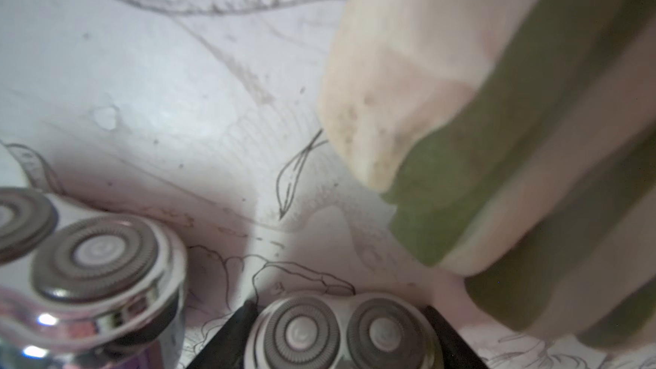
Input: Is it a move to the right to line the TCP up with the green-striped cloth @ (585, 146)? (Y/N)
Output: Y
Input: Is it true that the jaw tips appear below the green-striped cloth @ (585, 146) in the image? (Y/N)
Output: Y
